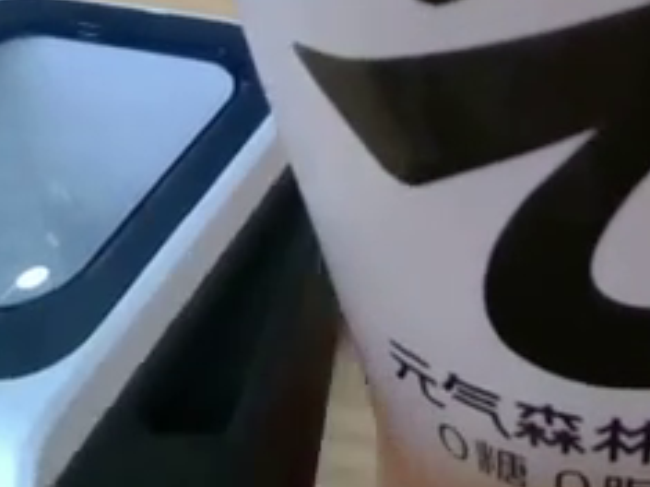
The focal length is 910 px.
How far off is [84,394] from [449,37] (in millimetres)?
102

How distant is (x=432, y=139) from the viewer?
6.1 cm

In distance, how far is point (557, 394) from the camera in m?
0.07

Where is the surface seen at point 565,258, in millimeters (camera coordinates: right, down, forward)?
(17, 1, 62)

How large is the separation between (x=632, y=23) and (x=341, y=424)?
161mm

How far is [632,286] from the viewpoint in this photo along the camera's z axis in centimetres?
6.2

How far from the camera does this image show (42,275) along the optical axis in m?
0.16

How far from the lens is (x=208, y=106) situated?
184mm

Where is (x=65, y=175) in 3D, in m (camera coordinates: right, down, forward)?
(-0.045, -0.012, 0.178)

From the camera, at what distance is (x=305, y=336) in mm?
96

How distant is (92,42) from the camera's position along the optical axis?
20.9 centimetres

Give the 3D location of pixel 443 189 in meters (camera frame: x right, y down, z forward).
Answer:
(0.008, -0.004, 0.063)

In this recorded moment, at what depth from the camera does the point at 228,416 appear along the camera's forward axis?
8.7cm

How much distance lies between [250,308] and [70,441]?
5.8cm

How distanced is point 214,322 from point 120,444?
0.02 metres

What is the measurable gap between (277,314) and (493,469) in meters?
0.03

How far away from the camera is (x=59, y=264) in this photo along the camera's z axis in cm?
16.1

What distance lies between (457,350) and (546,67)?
2.8 centimetres
